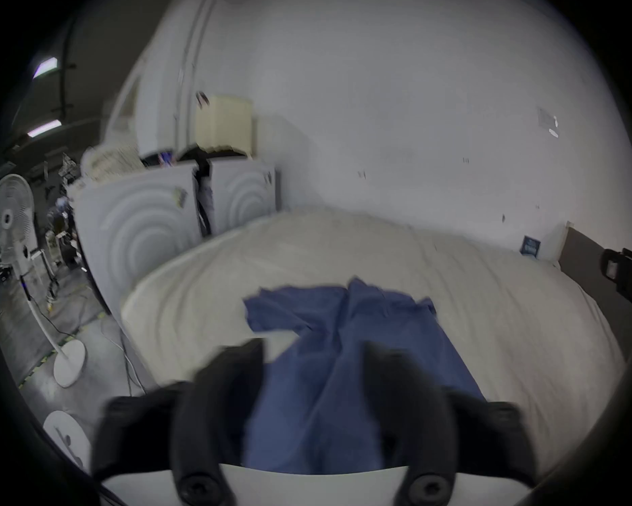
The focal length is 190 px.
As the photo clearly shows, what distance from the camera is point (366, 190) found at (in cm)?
118.8

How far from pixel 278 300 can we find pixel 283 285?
83mm

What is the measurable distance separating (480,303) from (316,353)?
0.46m

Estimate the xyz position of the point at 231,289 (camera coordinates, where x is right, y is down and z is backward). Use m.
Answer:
(-0.205, 0.087, -0.435)

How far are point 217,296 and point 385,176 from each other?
3.688 ft

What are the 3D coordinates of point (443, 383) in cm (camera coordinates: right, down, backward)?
(20.7, 20.9, -21.8)

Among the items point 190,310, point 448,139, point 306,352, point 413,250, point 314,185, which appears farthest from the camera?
point 314,185

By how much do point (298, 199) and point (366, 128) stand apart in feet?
2.35

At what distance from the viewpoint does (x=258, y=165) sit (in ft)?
3.62

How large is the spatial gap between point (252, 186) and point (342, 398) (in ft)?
3.81

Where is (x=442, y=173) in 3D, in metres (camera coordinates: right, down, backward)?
(0.758, -0.477, -0.929)

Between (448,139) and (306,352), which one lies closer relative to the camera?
(306,352)

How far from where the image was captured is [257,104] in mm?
1254

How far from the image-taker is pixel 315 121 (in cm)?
114.5

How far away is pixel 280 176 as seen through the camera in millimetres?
1424

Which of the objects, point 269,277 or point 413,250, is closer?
point 269,277

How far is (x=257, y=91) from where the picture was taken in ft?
3.95

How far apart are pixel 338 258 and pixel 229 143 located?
3.710 ft

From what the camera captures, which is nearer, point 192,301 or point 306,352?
point 306,352

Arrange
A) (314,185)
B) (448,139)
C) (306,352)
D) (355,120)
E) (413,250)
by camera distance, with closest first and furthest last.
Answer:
(306,352), (413,250), (448,139), (355,120), (314,185)

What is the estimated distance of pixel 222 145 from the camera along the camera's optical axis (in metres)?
1.05

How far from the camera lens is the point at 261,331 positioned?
32.8 cm

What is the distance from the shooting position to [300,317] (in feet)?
1.12
